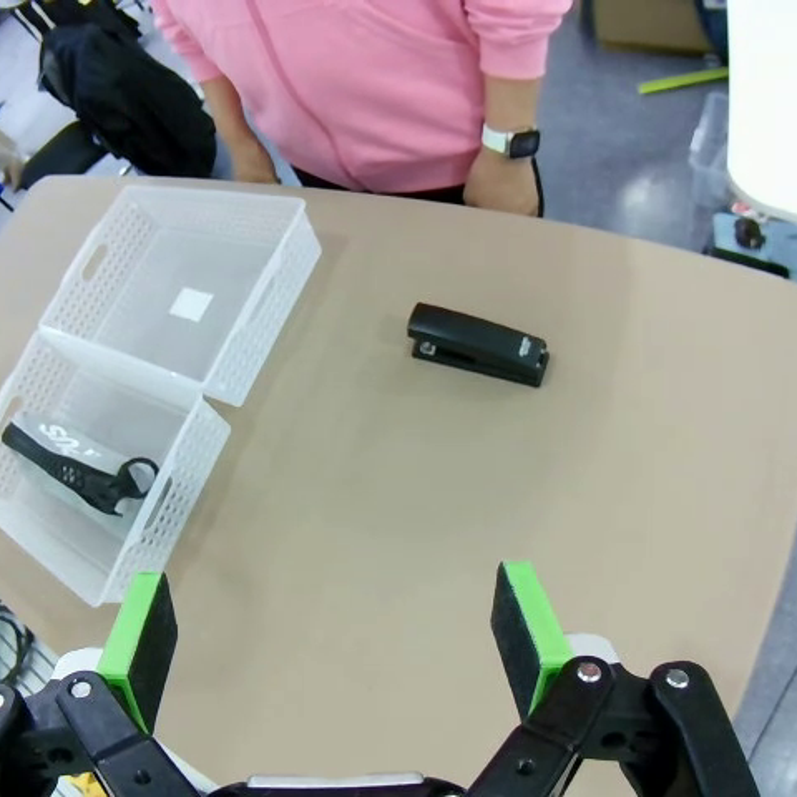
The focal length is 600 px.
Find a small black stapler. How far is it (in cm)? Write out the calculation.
Location: (454, 339)
Opposite edges: (408, 327), (547, 361)
Size in pixels = sqrt((547 - 408)**2 + (361 - 327)**2) = 143 px
Physical size ~ 11.6 cm
Depth = focal length * physical size / size in pixels = 600 * 11.6 / 143 = 48.7 cm
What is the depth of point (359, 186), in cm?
74.8
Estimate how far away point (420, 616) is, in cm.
44.6
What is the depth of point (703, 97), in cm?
153.2
